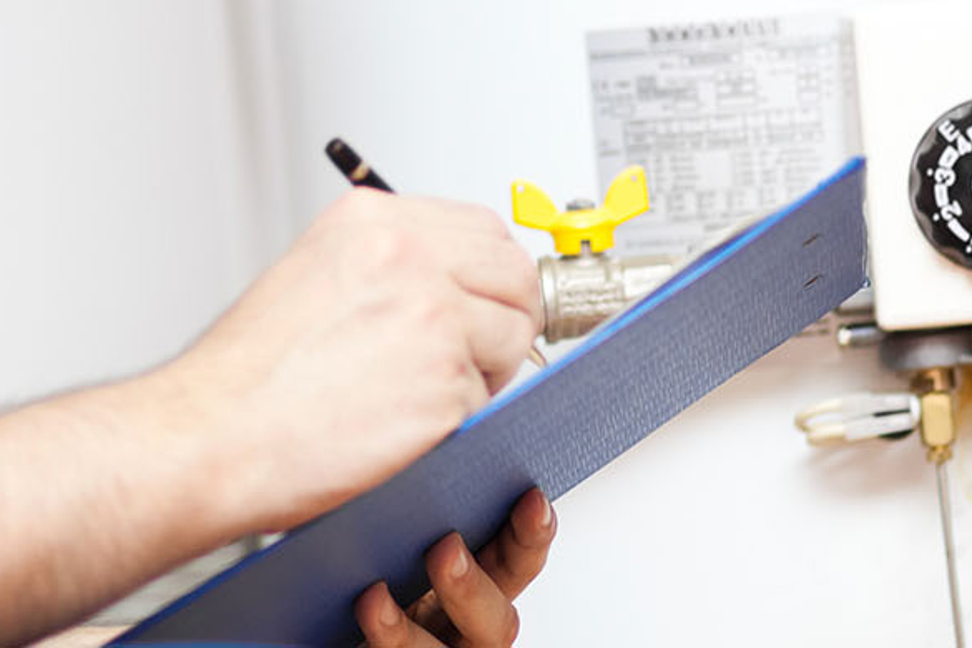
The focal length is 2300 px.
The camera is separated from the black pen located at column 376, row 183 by 754 mm.
